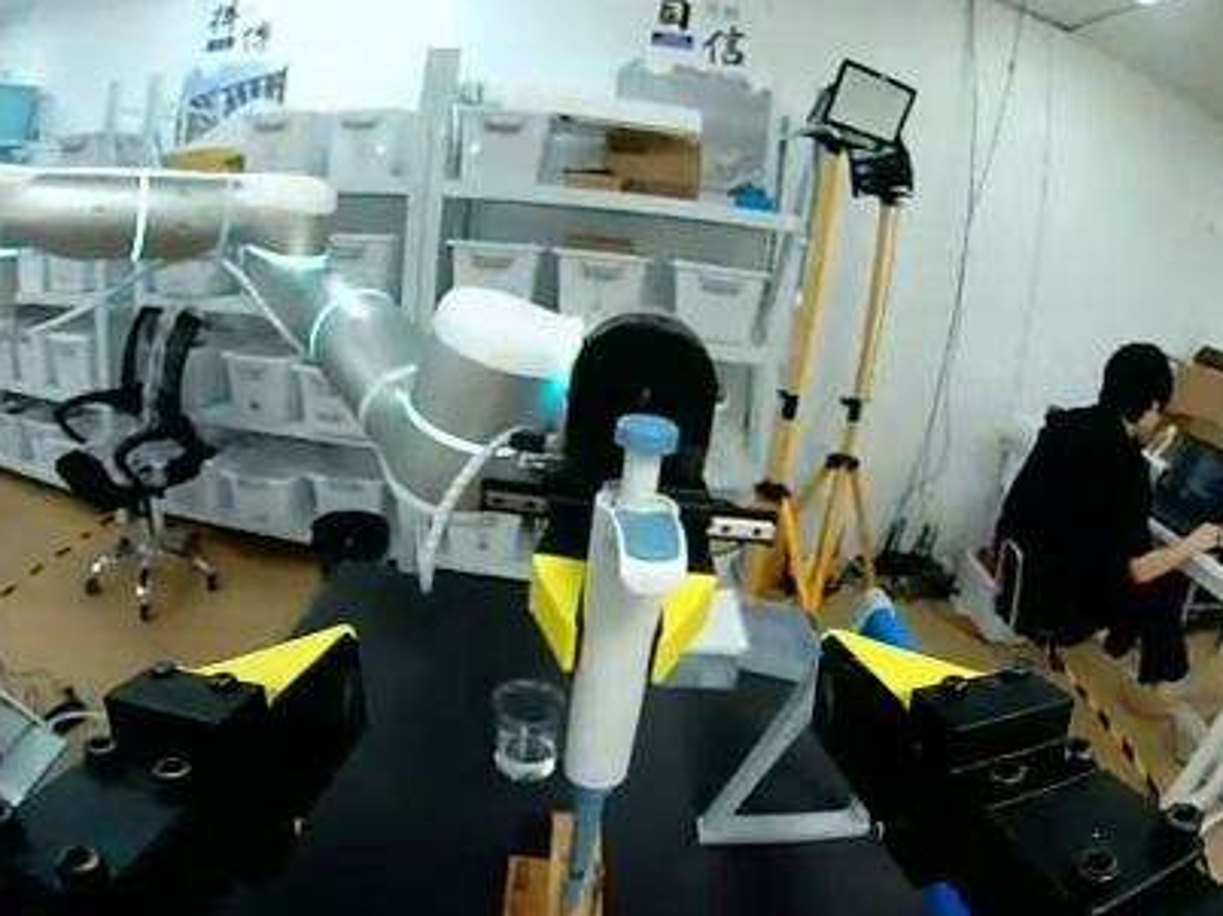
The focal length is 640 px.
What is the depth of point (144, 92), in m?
2.227
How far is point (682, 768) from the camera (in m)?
0.568
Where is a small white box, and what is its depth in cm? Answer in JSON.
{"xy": [482, 263], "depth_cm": 188.9}
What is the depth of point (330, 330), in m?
0.560
